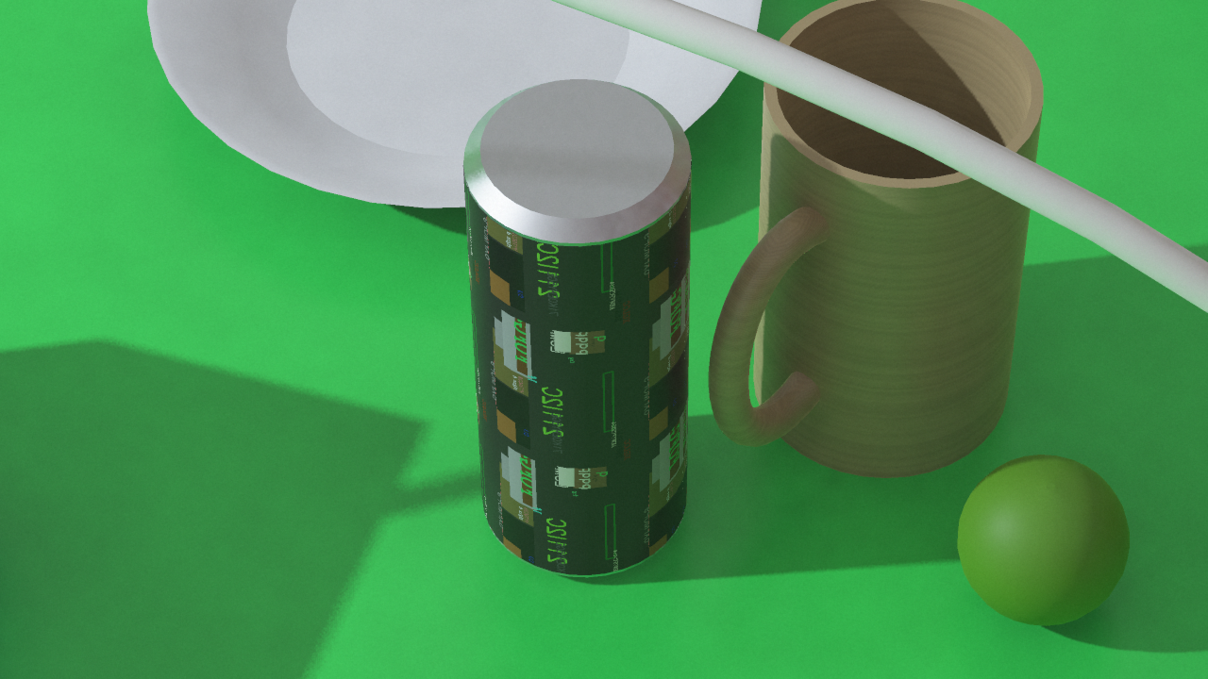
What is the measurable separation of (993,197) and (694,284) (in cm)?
13.7

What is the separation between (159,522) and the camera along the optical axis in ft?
2.973

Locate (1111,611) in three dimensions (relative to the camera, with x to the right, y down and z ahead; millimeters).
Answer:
(129, 69, 885)

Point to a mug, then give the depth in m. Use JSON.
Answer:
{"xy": [881, 256], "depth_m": 0.849}

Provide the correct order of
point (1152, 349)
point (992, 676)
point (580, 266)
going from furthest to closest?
point (1152, 349) > point (992, 676) > point (580, 266)

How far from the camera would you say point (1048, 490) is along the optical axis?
856mm

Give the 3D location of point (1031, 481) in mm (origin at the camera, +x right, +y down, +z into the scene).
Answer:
(105, 35, 858)

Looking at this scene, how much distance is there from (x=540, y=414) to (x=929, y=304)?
0.334 ft

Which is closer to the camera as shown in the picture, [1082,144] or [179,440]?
[179,440]

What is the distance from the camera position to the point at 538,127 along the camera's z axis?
0.812 metres

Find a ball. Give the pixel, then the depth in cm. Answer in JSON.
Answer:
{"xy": [1043, 539], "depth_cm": 85.2}

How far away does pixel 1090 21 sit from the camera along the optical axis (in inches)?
40.37

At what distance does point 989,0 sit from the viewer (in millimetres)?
1032

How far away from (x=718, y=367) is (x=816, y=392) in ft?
0.173

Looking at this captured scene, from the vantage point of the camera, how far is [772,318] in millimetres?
895

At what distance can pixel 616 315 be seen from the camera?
2.670 feet

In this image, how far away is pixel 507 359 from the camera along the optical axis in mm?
834

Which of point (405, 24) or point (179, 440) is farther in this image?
point (405, 24)

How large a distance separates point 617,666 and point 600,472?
2.08 inches
